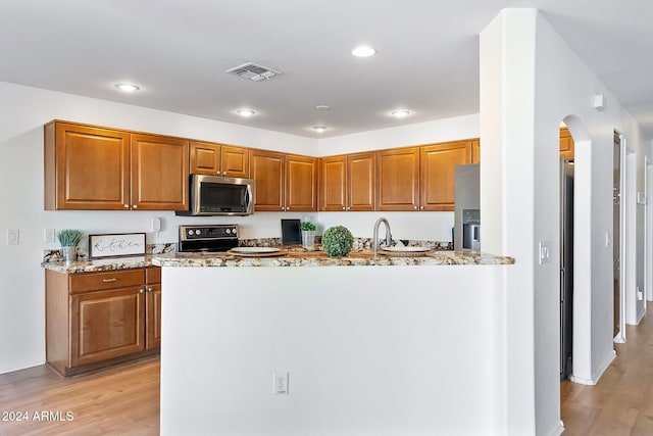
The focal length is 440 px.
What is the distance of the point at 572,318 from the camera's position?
11.2 feet

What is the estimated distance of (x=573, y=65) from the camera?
9.55ft

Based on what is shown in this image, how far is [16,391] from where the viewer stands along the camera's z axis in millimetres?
3219

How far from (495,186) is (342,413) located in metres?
1.49

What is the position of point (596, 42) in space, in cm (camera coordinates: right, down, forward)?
(168, -109, 275)

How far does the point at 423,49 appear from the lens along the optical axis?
2.83 meters

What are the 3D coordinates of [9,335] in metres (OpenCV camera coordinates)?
(-2.59, 0.96, 3.60)

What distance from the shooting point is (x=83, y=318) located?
3.52 meters

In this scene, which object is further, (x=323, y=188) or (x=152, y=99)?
(x=323, y=188)

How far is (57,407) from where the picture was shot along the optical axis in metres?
2.95

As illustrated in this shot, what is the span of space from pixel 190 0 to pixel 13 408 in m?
2.84

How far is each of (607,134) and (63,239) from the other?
184 inches

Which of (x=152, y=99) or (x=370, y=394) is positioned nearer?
(x=370, y=394)

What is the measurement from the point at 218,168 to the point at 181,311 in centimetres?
258

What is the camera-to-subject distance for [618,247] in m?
4.27

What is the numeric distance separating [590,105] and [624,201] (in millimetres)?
1856

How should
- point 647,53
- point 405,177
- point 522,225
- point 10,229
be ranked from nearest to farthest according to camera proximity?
1. point 522,225
2. point 647,53
3. point 10,229
4. point 405,177

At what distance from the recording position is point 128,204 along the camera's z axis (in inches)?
158

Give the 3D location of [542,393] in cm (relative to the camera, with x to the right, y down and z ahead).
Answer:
(118, 96, 242)

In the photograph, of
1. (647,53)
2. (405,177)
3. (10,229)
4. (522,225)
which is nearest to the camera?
(522,225)

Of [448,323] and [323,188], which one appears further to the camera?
[323,188]

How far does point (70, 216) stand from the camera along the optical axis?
3916mm

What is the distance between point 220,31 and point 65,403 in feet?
8.74
